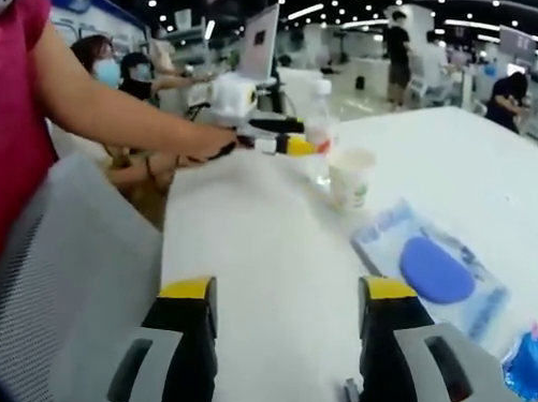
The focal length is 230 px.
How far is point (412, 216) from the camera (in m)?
0.28
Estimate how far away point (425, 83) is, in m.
2.31
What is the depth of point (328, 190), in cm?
38.7
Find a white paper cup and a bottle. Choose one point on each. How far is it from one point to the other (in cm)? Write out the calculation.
White paper cup: pixel (346, 178), depth ~ 29.1 cm
Bottle: pixel (319, 122), depth ~ 33.7 cm
Difference in the image plane ~ 8.9 cm
Depth difference = 33.7 - 29.1 = 4.6 cm
Straight-line distance = sqrt(difference in the image plane**2 + depth difference**2) = sqrt(8.9**2 + 4.6**2) = 10.0 cm
